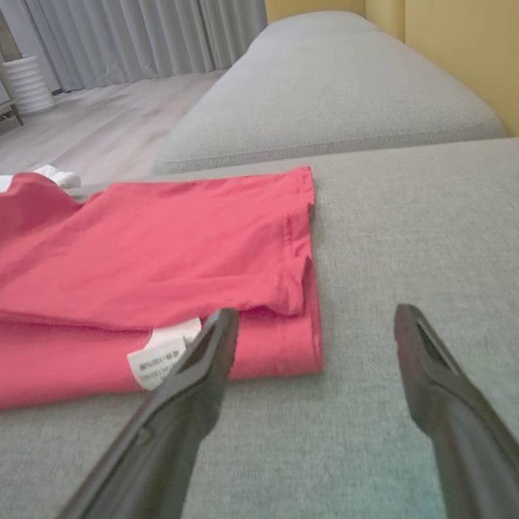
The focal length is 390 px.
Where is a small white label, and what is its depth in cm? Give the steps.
Pixel: (149, 361)
Opposite edges: (135, 378), (194, 319)
Apparent span = √((194 − 135)² + (378 − 319)²) = 83 px
Real span ≈ 3.9 cm
Depth = focal length × real span ÷ apparent span = 390 × 3.9 ÷ 83 = 18.3 cm
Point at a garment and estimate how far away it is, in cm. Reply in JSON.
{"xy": [37, 314], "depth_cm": 20.4}
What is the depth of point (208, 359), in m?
0.087
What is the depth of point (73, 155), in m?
1.833
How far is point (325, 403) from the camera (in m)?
0.163
